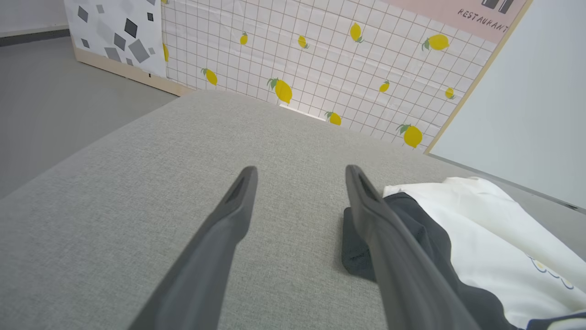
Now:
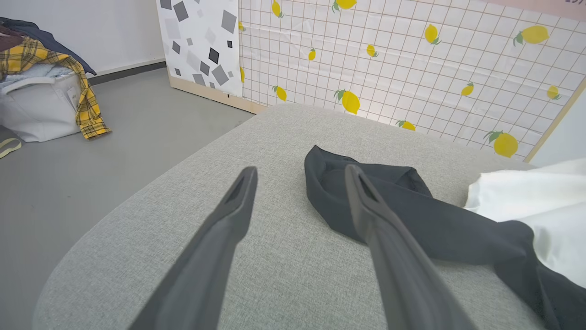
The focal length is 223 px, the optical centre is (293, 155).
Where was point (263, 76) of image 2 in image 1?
[191, 56]
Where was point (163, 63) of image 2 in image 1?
[65, 31]
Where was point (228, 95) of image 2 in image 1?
[149, 74]
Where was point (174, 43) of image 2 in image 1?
[80, 8]
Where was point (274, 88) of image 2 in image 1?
[203, 70]
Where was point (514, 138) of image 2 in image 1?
[419, 131]
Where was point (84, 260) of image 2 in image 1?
out of view
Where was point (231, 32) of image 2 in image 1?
[152, 3]
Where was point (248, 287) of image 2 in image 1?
[140, 293]
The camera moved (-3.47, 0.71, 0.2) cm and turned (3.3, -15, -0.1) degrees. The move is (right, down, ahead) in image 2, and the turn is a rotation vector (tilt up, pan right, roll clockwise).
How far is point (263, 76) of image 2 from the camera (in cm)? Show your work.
In image 1: (191, 56)
Lens distortion: small
With the camera's turn undone = (191, 56) rotated by (-3.3, 15, 0.1) degrees = (257, 78)
Disparity in x = 257 - 263 = -6 px, too small to triangulate
Estimated depth: about 104.6 cm
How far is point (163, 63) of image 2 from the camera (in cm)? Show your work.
In image 1: (65, 31)
Lens distortion: too large to triangulate
Estimated depth: about 161.3 cm
